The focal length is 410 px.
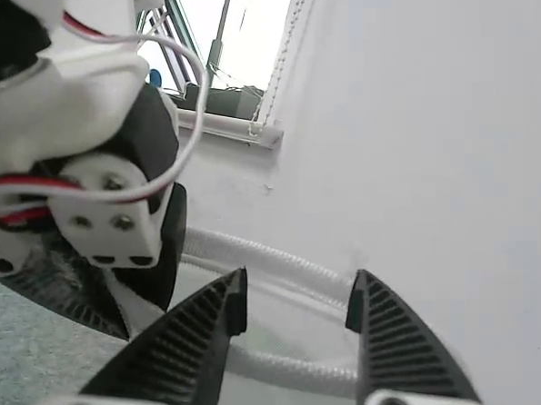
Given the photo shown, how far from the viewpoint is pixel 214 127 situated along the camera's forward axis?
0.64 m

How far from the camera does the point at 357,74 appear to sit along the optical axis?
0.49 m

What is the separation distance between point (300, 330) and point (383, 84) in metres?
0.31

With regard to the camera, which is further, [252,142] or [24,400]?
[252,142]

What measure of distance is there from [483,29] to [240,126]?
326mm

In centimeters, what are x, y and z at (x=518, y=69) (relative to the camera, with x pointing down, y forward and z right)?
(-12.2, 36.9, 22.8)

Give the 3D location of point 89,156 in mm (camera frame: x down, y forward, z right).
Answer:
(-10, 95, -41)

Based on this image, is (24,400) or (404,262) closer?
(24,400)

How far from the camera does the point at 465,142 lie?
1.295 ft

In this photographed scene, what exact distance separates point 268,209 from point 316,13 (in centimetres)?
27.0

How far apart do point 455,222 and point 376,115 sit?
5.88 inches

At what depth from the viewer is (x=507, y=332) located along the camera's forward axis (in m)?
0.35

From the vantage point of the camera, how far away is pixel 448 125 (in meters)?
0.41

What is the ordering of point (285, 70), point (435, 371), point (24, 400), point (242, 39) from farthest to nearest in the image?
point (242, 39) > point (285, 70) > point (24, 400) > point (435, 371)

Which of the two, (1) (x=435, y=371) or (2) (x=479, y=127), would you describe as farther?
(2) (x=479, y=127)

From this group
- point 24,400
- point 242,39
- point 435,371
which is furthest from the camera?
point 242,39

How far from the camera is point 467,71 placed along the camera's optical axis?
400 millimetres

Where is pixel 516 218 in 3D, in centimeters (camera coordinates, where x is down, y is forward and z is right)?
(1.4, 35.9, 21.9)

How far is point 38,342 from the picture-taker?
0.39 metres

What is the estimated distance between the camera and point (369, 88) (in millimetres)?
473

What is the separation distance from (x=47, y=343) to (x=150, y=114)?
0.37 meters

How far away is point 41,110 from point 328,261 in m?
0.42

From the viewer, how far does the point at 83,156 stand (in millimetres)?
95
